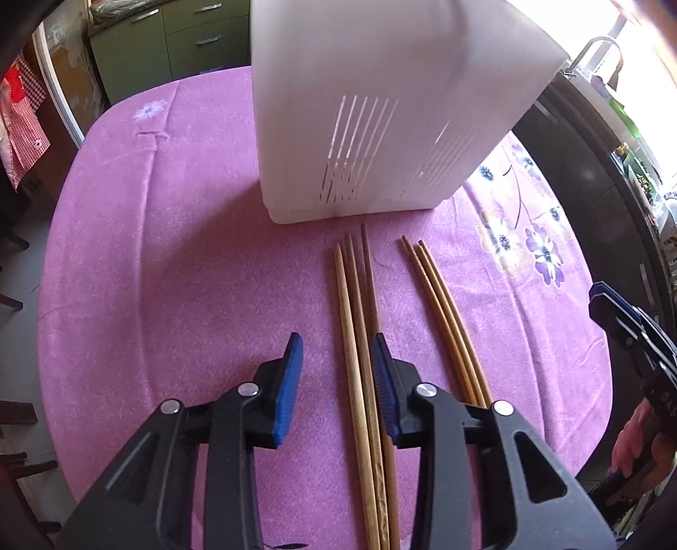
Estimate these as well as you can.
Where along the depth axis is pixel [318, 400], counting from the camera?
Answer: 0.131 m
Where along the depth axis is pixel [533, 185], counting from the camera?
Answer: 0.250 m
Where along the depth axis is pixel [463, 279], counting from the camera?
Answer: 0.175 m
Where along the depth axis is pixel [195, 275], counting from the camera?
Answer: 0.143 m
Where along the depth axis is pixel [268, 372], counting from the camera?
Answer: 0.093 m
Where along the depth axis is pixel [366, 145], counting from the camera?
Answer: 0.108 m
